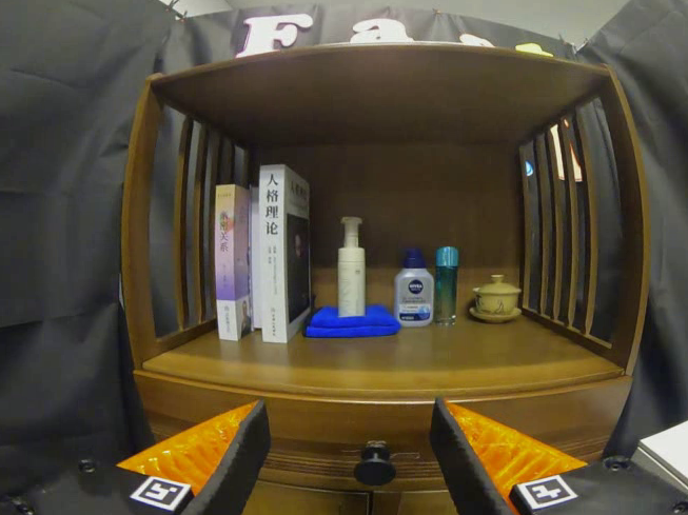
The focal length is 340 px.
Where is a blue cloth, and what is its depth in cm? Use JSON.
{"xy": [377, 323], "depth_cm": 49.0}
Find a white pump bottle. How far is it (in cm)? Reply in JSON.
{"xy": [350, 253], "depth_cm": 54.2}
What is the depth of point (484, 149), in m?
0.612
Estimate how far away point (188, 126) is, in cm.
41.5
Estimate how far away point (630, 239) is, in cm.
27.8
